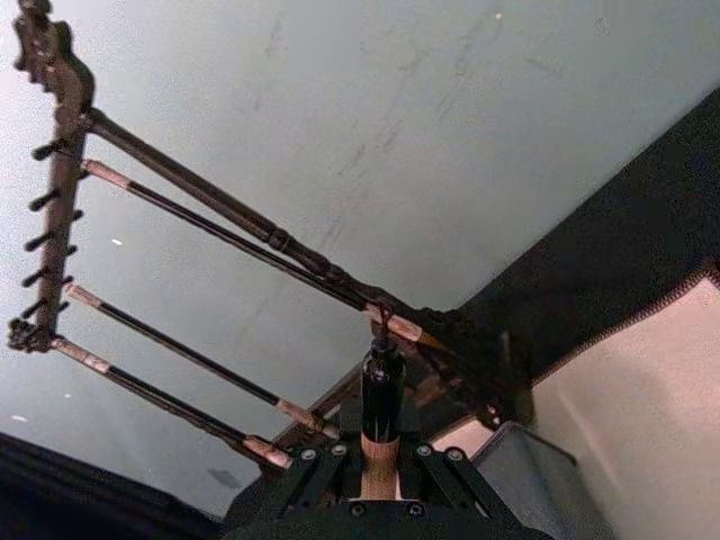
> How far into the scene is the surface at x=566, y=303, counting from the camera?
33 centimeters
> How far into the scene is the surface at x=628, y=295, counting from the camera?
28 centimeters
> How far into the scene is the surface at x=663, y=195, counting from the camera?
30 centimeters
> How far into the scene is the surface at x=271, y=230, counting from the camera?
26 centimeters
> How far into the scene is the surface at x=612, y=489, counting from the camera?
22 centimeters
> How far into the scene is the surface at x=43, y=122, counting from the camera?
43 centimeters
